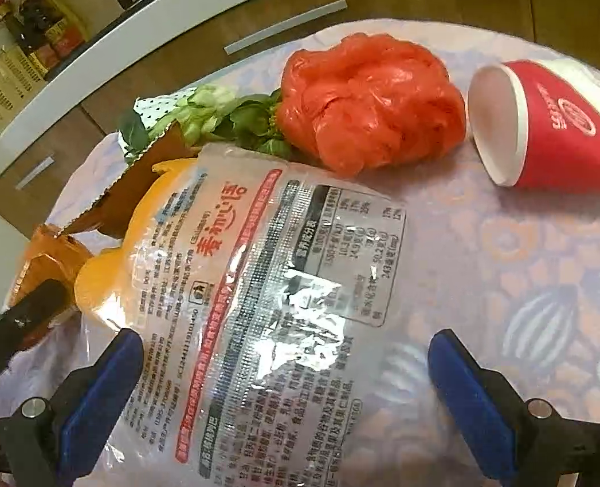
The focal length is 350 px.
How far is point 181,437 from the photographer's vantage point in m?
0.103

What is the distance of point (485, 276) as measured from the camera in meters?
0.119

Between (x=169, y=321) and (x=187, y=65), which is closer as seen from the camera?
(x=169, y=321)

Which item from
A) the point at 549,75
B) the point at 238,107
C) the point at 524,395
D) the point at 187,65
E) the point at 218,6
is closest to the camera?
the point at 524,395

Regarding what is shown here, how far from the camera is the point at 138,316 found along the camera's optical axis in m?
0.109

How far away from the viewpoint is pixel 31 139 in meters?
0.409

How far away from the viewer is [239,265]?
106mm

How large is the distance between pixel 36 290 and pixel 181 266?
0.123m

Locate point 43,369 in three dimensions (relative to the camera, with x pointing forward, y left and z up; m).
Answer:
(0.188, 0.180, -0.091)

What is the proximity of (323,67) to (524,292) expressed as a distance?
12.6cm

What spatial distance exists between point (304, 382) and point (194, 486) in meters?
0.069

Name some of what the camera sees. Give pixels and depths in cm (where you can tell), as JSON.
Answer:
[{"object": "clear printed plastic bag", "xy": [267, 302]}, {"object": "crumpled red plastic bag", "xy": [371, 102], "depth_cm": 12.9}, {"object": "tipped red paper cup", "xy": [571, 136], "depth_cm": 9.3}]

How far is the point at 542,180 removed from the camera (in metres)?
0.109

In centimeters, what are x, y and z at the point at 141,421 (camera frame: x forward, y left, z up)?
(10.7, 5.7, -6.5)

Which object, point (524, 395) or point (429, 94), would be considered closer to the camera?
point (524, 395)

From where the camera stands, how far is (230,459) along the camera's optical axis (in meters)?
0.101

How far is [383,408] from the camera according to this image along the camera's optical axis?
109mm
